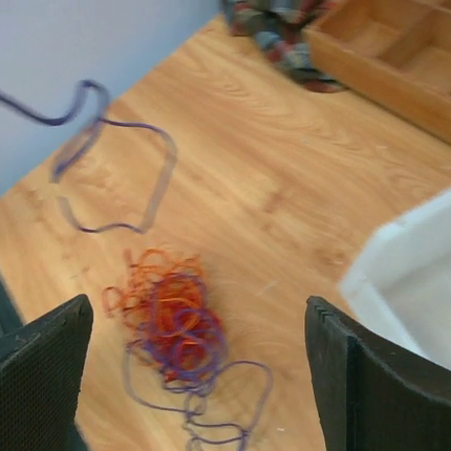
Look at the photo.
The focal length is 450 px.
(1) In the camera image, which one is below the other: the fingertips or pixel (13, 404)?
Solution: pixel (13, 404)
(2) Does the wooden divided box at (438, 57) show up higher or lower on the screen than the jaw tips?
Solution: higher
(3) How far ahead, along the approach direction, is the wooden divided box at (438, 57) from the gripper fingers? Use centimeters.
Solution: 36.8
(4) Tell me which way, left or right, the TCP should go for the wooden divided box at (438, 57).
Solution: right
